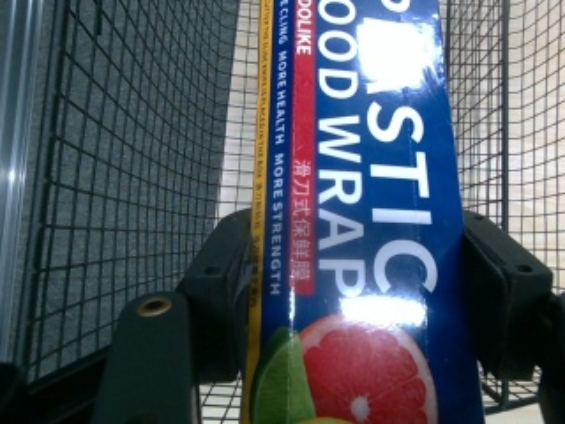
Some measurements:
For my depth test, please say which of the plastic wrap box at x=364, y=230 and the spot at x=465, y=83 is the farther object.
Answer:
The spot at x=465, y=83.
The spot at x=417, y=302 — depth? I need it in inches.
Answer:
About 3.2 in.
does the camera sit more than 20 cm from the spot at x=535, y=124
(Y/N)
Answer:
Y.
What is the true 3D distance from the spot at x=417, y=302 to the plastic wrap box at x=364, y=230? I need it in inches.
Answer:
About 0.8 in.
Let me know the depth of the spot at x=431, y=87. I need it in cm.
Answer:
About 9.8 cm.
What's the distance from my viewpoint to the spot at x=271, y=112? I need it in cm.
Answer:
About 9.3 cm.
